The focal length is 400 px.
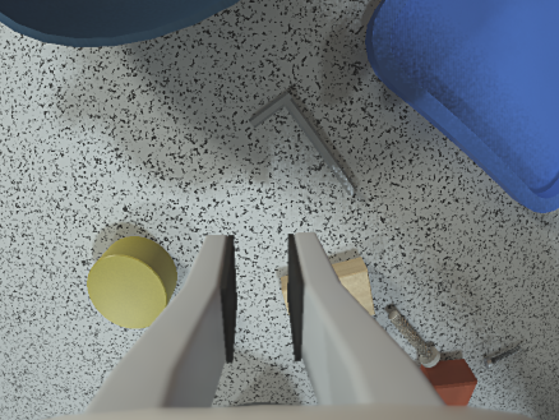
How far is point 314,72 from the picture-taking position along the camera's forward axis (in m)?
0.159

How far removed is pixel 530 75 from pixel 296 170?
0.403 ft

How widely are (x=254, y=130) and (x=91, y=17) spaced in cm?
8.2

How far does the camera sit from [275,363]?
0.205 m

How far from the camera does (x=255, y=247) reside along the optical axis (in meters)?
0.183

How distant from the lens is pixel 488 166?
0.162 metres

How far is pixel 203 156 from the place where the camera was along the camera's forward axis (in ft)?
0.556

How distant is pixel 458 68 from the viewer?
0.157 metres

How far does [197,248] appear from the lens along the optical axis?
0.600 ft

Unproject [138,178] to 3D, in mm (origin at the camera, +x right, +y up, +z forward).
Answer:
(-63, 14, 172)

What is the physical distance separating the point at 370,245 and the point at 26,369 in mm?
225

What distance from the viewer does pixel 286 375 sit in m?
0.208

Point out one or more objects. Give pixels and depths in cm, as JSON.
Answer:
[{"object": "cylinder", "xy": [132, 282], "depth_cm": 16.3}, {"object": "tray", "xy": [511, 41], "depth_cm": 15.3}, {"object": "bolt", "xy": [414, 337], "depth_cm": 19.3}, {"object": "hex key", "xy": [309, 133], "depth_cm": 16.4}]

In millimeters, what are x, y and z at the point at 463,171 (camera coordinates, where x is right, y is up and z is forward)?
(87, 17, 175)
